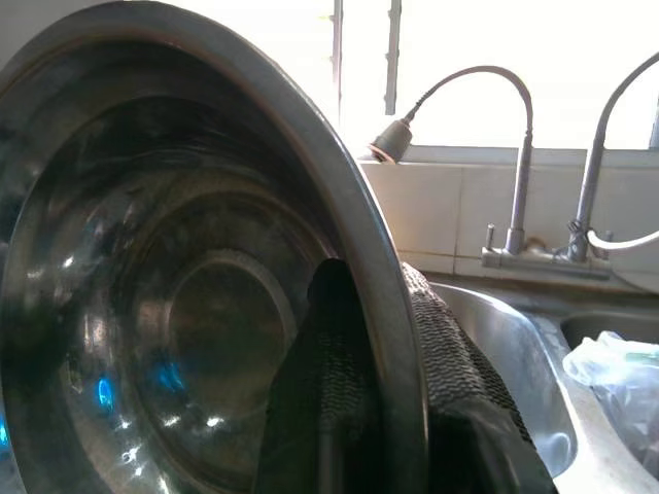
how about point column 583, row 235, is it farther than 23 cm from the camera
Yes.
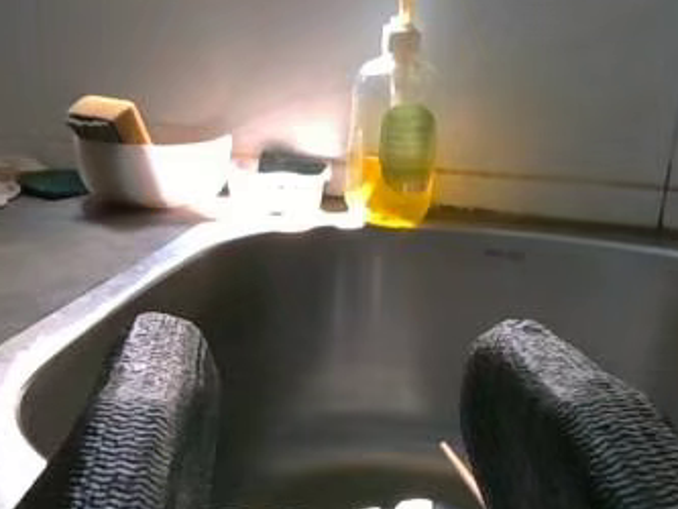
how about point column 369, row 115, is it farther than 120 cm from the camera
No.
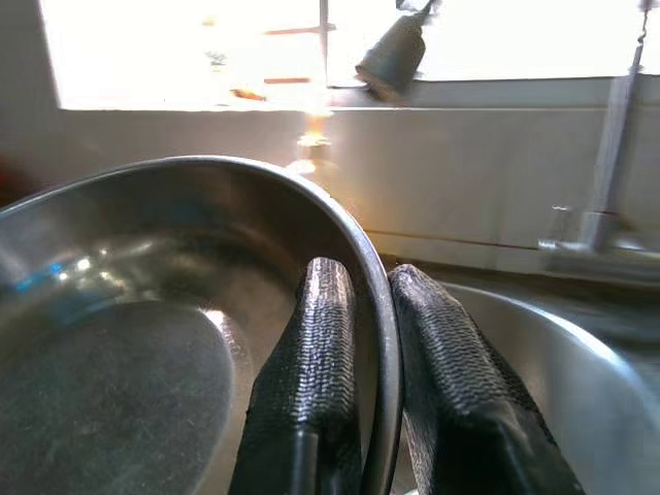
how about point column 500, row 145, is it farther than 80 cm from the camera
No.
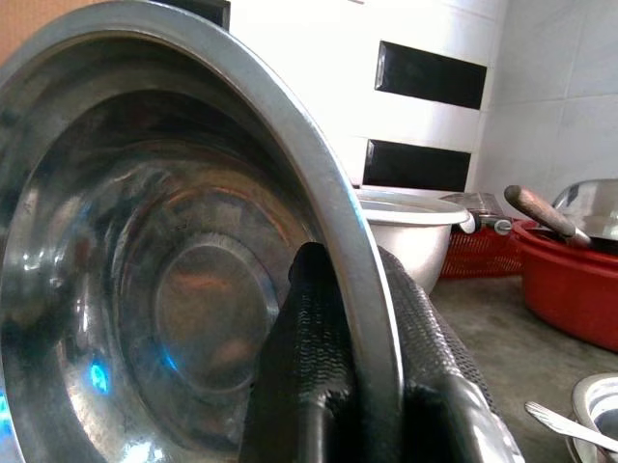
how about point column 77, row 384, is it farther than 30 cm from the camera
No.
